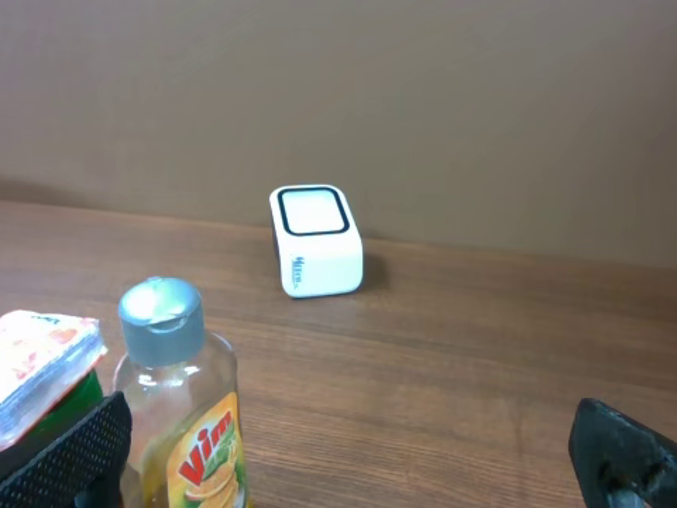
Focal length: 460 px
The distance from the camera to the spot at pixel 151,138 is 649 mm.
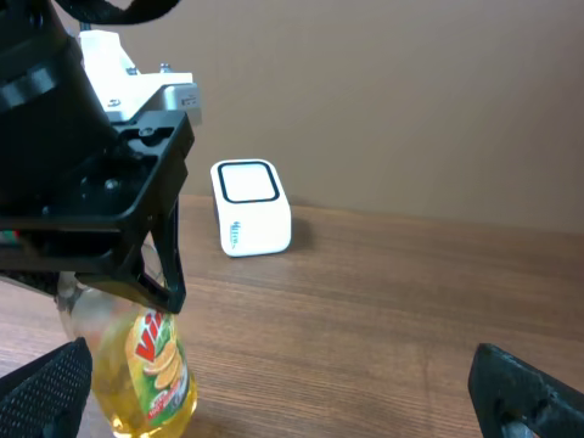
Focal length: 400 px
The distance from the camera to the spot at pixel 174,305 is 208 mm.
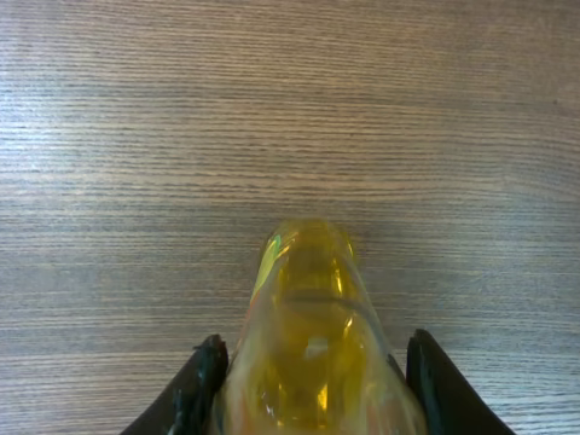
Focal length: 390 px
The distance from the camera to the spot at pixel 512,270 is 216 mm.
